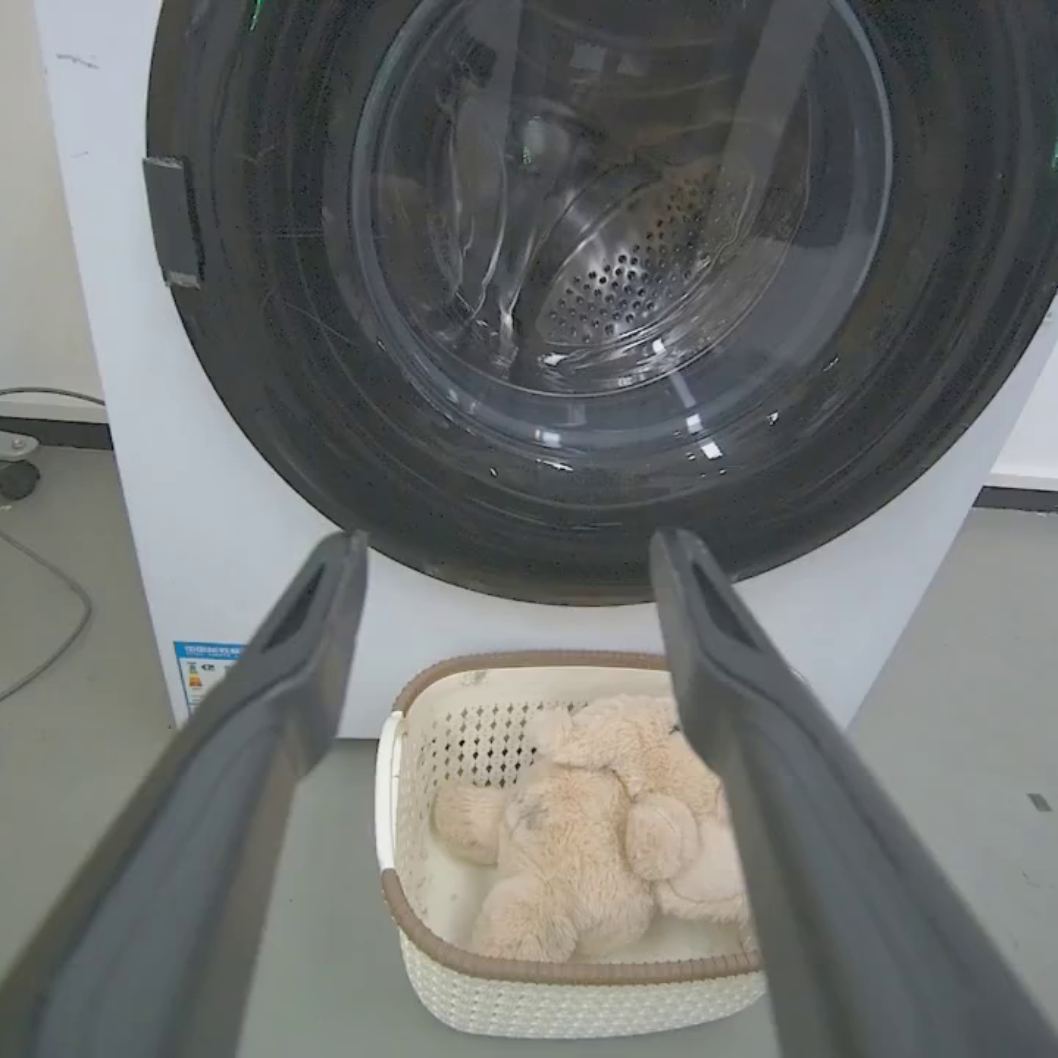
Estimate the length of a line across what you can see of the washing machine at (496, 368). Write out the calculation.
True size ≈ 61.6 cm
Endpoints: (100, 368), (1039, 368)
Apparent size = 1039 − 100 = 939 px
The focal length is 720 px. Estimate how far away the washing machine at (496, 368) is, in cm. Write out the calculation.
Distance from the camera = focal length × true size / apparent size = 720 × 61.6 / 939 = 47.2 cm
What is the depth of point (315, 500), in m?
0.47
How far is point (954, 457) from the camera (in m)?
0.51
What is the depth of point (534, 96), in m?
0.42
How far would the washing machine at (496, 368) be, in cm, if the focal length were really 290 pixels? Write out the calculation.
Distance from the camera = focal length × true size / apparent size = 290 × 61.6 / 939 = 19.0 cm
